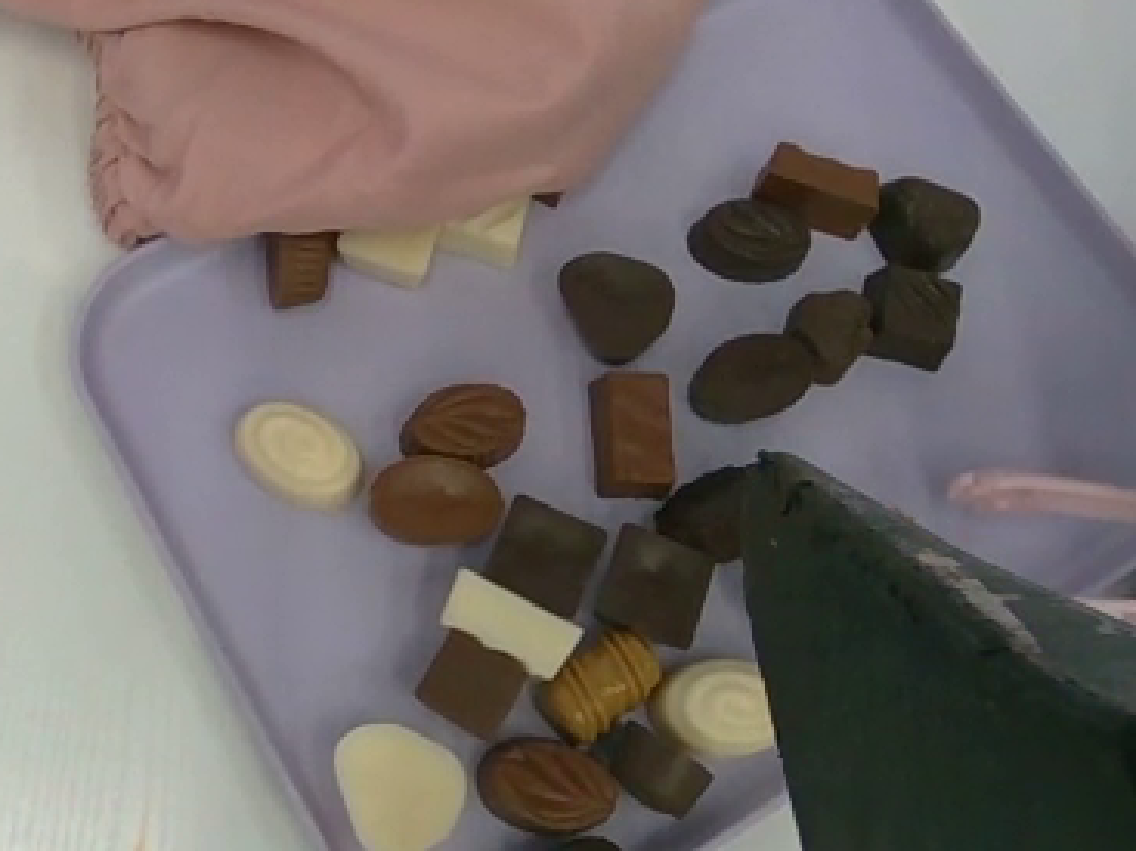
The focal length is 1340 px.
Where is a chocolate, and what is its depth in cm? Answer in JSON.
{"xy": [617, 295], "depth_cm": 38.5}
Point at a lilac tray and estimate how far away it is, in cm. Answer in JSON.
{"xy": [1084, 388], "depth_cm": 40.7}
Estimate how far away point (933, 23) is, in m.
0.45
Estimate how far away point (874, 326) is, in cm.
40.0
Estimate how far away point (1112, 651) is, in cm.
9.0
